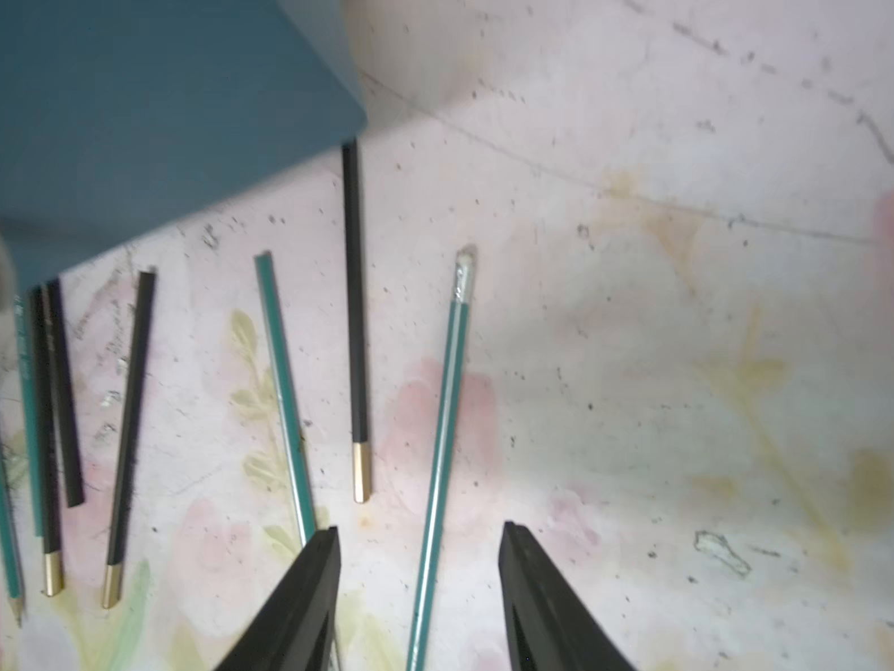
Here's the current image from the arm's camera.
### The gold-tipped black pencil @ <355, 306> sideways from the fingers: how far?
left by 28 mm

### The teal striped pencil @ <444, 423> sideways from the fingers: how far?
right by 11 mm

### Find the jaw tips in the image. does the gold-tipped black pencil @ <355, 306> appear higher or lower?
higher

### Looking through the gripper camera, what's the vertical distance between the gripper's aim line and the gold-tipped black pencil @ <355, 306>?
up by 22 mm

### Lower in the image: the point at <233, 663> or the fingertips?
the point at <233, 663>

